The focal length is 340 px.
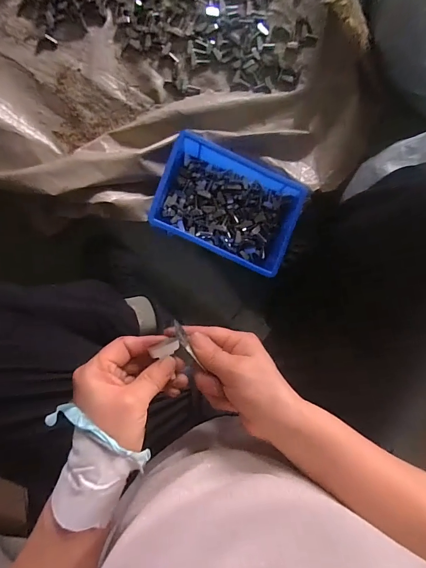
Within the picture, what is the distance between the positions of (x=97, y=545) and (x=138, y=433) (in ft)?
0.30

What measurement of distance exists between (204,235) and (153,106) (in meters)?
0.27

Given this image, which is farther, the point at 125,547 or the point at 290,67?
the point at 290,67

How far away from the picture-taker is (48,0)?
621 millimetres

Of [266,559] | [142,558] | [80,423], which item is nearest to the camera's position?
[266,559]

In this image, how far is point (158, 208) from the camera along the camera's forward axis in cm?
58.1

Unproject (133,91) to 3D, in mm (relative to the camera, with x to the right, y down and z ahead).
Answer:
(-153, -369, 649)

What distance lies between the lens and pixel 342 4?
559 mm

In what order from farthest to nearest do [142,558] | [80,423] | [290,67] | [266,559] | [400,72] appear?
[290,67]
[400,72]
[80,423]
[142,558]
[266,559]

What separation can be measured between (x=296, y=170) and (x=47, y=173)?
44.7cm

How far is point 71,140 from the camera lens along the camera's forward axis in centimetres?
65.2

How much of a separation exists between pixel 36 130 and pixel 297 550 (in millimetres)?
741

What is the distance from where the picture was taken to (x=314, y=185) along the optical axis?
63.7 centimetres

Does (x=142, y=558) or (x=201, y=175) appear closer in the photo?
(x=142, y=558)

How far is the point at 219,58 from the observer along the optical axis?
64.6cm

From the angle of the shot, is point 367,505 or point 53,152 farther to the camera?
point 53,152

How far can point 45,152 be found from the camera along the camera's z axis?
637 millimetres

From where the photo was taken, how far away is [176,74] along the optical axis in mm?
647

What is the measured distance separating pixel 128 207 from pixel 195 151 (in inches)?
6.47

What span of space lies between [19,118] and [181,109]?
30.5 centimetres

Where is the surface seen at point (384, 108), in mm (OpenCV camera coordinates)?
(322, -330, 635)

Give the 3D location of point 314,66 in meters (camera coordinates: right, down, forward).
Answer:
(0.199, -0.427, 0.664)

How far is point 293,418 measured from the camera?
27.0cm
